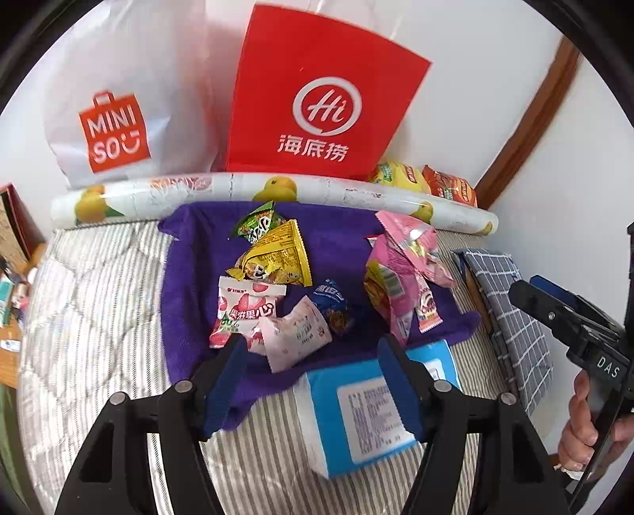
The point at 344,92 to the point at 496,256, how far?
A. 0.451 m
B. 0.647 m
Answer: A
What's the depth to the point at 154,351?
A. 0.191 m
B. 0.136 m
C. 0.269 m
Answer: A
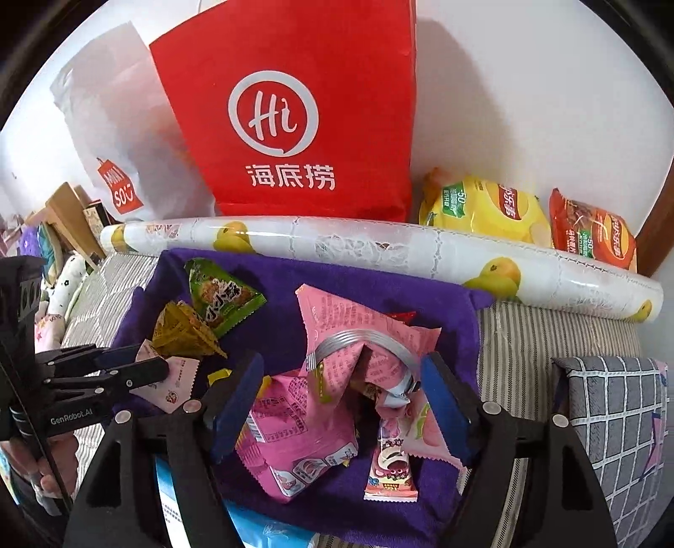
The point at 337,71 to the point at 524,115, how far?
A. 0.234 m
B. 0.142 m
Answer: A
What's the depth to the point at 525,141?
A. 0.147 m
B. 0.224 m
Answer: B
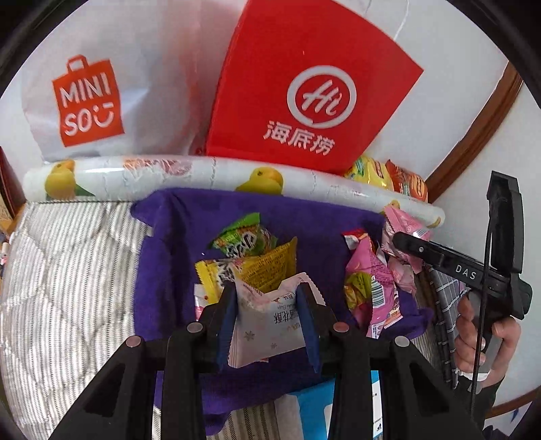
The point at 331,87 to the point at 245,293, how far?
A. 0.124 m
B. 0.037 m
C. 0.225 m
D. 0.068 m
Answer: C
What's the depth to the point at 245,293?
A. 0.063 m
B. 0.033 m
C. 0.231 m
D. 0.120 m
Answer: D
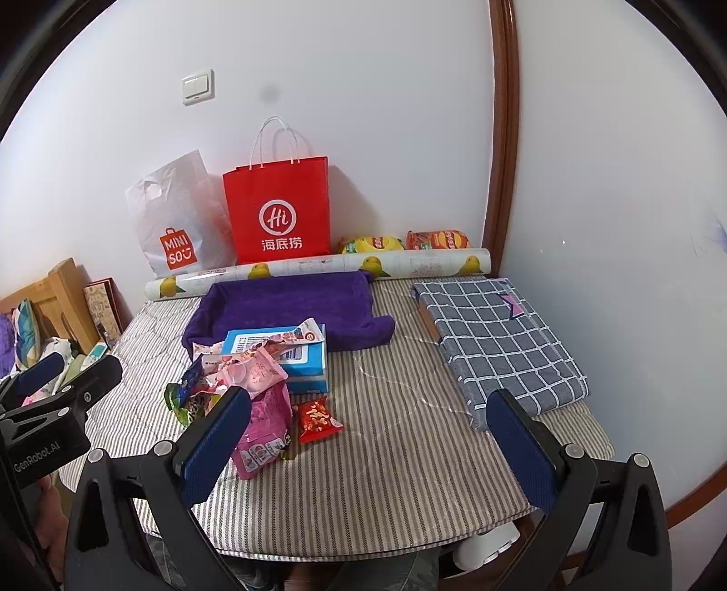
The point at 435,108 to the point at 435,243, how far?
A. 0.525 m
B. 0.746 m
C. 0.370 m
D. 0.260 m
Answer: C
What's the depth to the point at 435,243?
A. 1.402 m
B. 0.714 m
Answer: B
